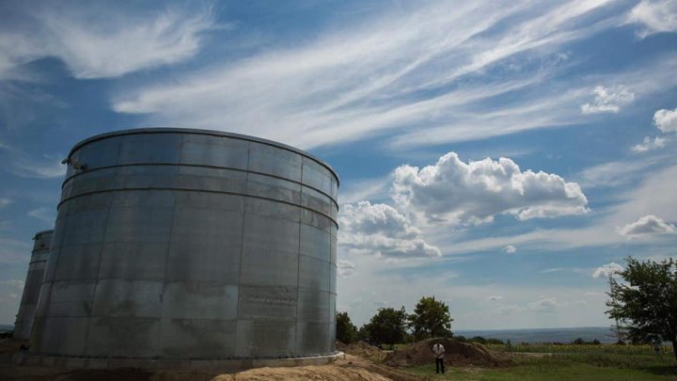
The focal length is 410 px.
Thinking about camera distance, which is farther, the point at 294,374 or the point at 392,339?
the point at 392,339

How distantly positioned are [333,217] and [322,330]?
6.36 metres

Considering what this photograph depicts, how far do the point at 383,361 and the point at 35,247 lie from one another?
3948 centimetres

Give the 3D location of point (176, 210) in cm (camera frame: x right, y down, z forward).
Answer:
(-692, 84, 1738)

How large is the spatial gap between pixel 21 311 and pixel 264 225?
1562 inches

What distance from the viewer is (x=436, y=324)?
56125 mm

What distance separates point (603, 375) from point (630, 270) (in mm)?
12431

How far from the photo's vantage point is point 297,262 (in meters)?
19.7

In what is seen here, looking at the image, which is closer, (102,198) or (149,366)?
(149,366)

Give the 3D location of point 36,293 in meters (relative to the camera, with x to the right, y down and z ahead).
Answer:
(-31.51, 10.68, 42.44)

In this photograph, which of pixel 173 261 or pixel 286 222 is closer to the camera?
pixel 173 261

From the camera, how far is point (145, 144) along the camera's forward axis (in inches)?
728

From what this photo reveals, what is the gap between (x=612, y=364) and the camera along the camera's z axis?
1141 inches

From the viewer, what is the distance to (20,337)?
40.4 metres

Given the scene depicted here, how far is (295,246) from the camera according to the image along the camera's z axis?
19.8 meters

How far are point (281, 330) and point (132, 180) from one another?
369 inches

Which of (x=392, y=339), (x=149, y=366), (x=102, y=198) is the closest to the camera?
(x=149, y=366)

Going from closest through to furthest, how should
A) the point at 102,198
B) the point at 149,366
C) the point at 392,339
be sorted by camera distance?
the point at 149,366 → the point at 102,198 → the point at 392,339

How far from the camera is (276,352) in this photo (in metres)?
17.7

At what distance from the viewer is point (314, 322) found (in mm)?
19938

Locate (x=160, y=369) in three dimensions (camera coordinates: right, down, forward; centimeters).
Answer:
(-663, 664, 1514)

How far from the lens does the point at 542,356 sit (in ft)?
129

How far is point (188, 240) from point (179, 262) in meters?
0.99
